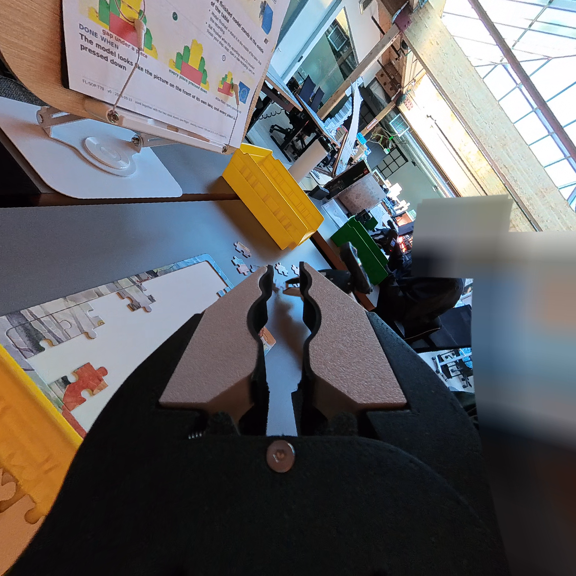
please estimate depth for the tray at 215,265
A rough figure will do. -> 46 cm
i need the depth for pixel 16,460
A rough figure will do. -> 17 cm
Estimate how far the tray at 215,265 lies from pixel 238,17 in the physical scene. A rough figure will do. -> 35 cm
